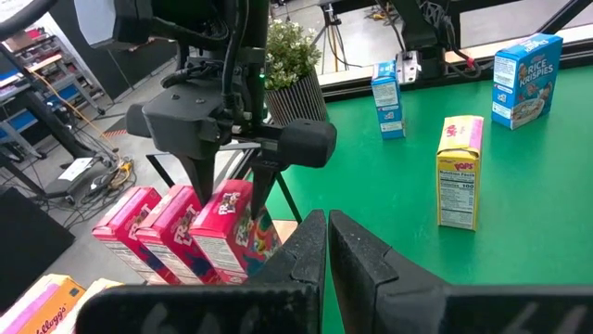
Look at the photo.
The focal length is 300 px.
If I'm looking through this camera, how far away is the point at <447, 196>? 349 mm
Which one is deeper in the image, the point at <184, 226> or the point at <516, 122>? the point at <516, 122>
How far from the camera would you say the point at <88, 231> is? 2232 mm
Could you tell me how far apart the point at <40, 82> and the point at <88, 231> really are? 1835 mm
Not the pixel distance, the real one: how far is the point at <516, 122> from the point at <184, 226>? 510 mm
